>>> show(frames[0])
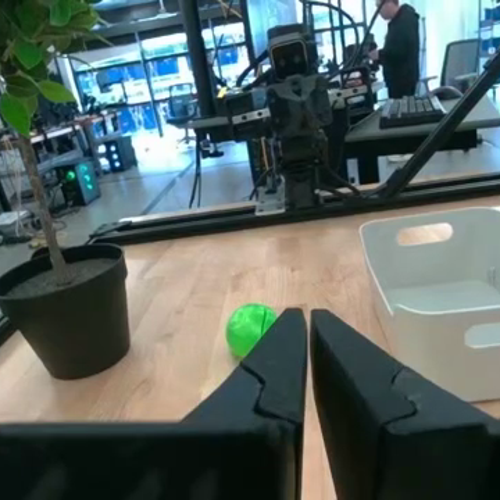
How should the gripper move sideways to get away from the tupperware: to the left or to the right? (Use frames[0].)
left
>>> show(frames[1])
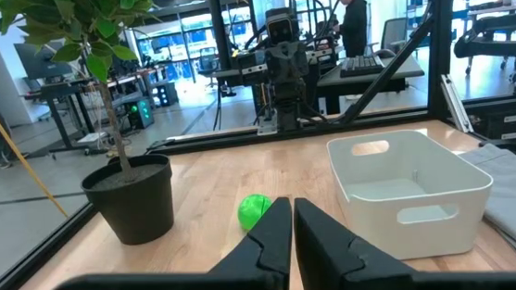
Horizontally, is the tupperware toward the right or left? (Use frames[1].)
right
